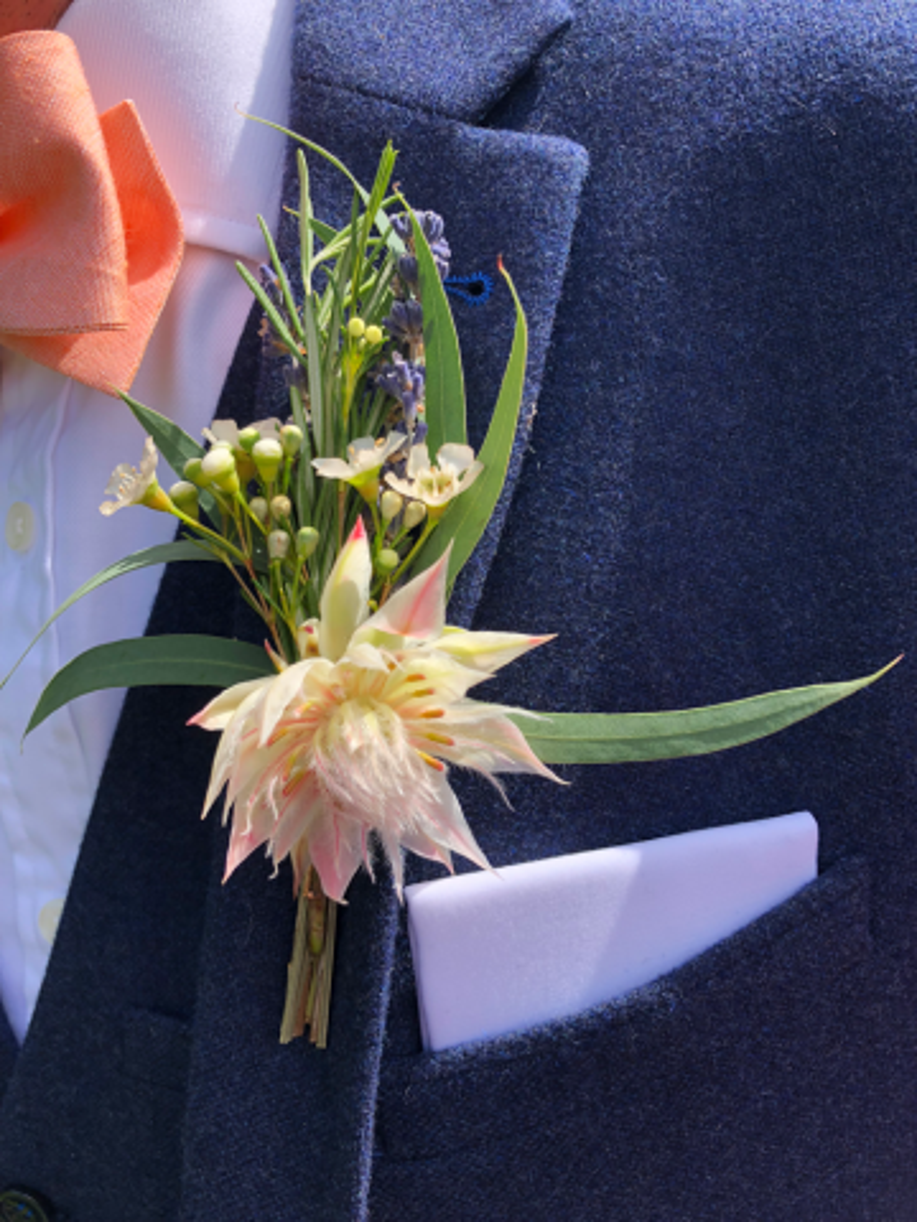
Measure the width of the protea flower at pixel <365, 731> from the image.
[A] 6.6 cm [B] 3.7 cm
[A]
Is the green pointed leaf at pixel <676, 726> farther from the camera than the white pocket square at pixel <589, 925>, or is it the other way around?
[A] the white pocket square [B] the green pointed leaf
[A]
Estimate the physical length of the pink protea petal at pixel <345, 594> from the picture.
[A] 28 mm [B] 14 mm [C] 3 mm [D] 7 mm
[A]
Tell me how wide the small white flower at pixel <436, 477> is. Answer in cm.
1.8 cm.
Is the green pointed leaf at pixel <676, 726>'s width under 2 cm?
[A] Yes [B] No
[A]
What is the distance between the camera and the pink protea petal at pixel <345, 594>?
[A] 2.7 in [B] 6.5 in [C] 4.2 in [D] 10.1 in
[D]
